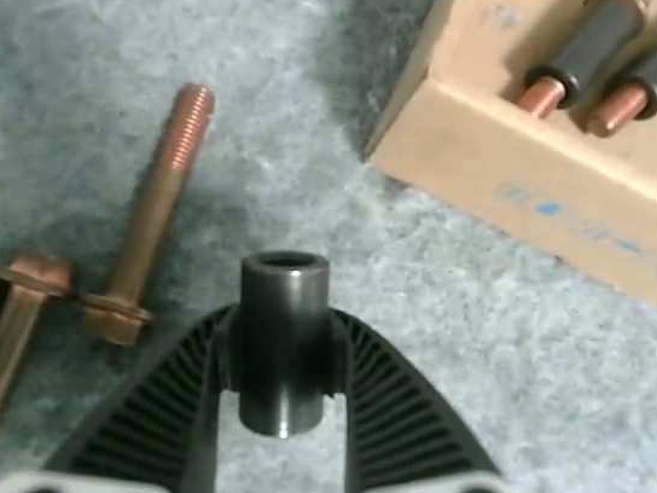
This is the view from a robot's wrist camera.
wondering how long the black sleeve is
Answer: Probably 3.8 cm.
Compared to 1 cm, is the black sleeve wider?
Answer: Yes
